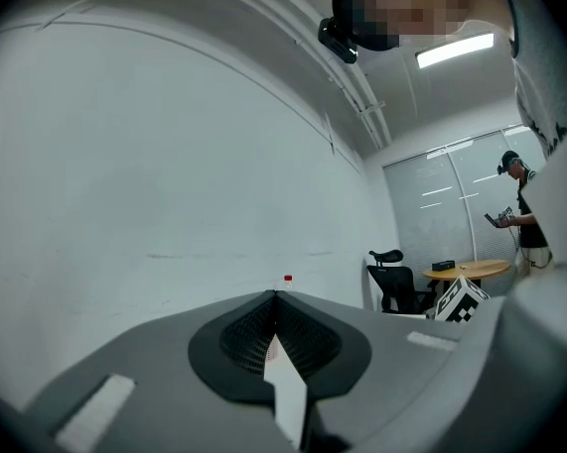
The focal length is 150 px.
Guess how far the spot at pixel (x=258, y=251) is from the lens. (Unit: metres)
0.58

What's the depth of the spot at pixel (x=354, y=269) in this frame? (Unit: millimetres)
1226

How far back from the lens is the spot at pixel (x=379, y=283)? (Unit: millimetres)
1402

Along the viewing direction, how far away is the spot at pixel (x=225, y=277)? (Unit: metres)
0.47

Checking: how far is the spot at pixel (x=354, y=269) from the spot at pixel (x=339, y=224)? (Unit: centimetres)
45

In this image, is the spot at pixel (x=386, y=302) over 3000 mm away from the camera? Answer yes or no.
no

